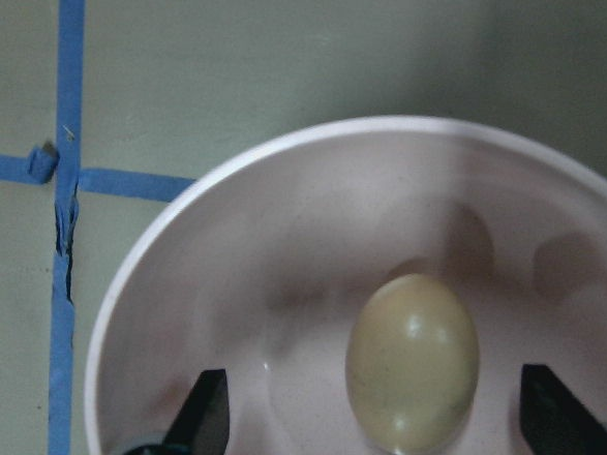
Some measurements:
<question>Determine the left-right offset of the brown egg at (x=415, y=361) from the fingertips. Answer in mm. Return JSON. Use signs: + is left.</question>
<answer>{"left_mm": -12}</answer>
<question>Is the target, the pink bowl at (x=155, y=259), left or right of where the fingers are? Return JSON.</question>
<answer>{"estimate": "left"}</answer>
